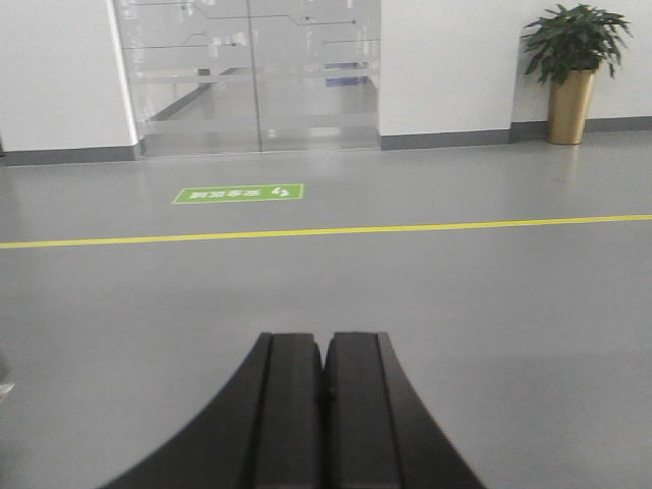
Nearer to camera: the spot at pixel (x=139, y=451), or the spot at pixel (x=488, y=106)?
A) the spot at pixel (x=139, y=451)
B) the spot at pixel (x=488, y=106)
A
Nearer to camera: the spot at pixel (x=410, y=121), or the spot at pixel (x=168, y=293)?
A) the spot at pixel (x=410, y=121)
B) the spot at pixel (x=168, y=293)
B
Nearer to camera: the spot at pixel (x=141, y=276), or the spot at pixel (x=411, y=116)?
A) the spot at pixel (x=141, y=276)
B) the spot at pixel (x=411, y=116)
A
